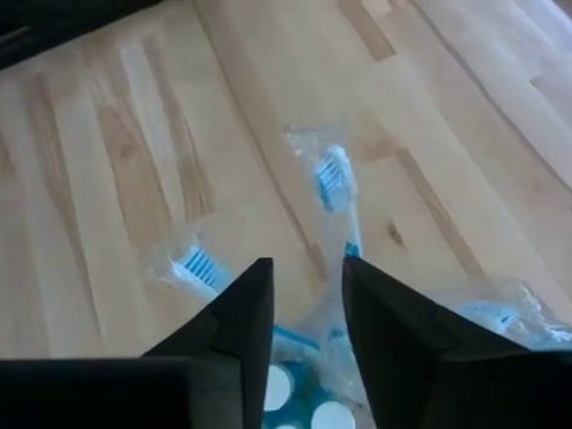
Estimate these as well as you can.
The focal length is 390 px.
Is pixel column 125, row 161 further away from the camera than pixel column 299, row 383? (Y/N)
Y
How far is pixel column 266, row 291 from me, looking through this camera (mm)? Tell me briefly.
84 millimetres.
Find the distance between pixel column 160, row 114 and pixel column 37, row 201. Give it in mm. Tell me briefly.
The distance is about 148 millimetres.
